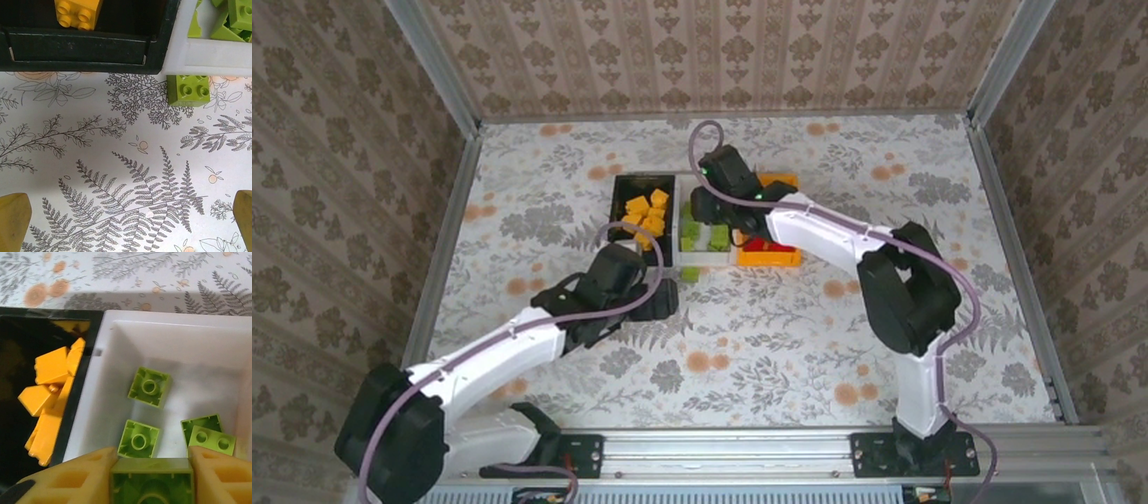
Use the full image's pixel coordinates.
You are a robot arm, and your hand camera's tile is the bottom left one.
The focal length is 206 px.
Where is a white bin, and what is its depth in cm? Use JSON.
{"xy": [190, 330], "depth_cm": 13.9}
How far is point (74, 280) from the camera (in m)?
0.287
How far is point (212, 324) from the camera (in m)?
0.131
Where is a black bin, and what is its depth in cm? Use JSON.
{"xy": [43, 312], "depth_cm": 17.6}
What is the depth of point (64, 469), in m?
0.071
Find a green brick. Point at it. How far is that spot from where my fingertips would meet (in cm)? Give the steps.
Where the fingertips would meet: pixel (152, 455), depth ≈ 9.3 cm
Green brick: pixel (151, 483), depth ≈ 7.7 cm
Ahead = object depth - fingertip depth = 7.7 - 9.3 = -1.6 cm
Right of the fingertips ≈ 0.0 cm
Down from the fingertips ≈ 0.4 cm
Straight-line distance = sqrt(ahead^2 + right^2 + down^2) = sqrt((-1.6)^2 + 0.0^2 + 0.4^2) = 1.6 cm
